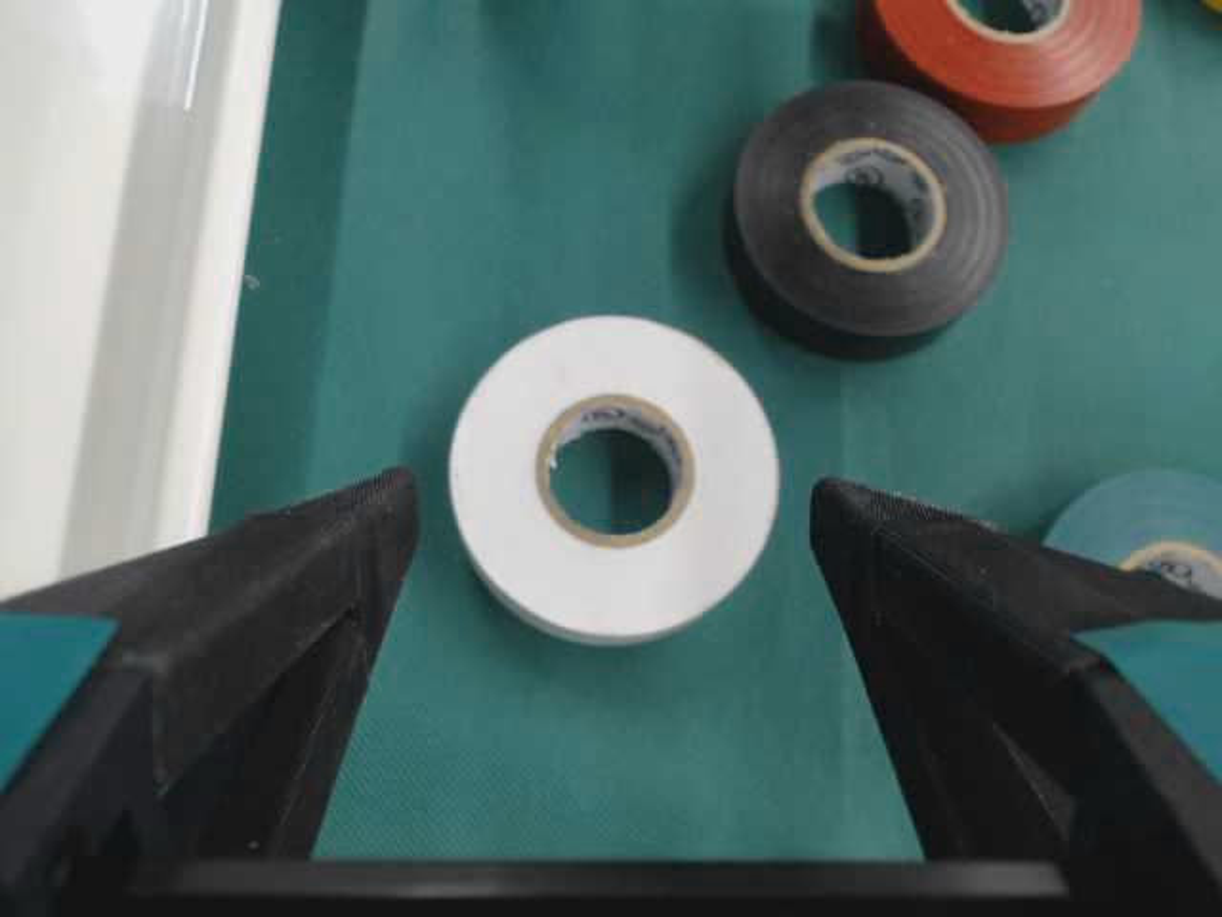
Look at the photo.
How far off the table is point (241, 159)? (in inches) about 1.6 inches
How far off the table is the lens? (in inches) about 11.1 inches
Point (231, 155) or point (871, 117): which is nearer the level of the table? point (871, 117)
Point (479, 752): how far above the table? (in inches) about 0.0 inches
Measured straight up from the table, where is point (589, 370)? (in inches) about 0.7 inches
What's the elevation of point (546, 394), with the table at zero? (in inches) about 0.7 inches
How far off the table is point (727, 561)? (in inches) about 0.7 inches
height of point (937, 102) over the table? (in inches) about 0.7 inches
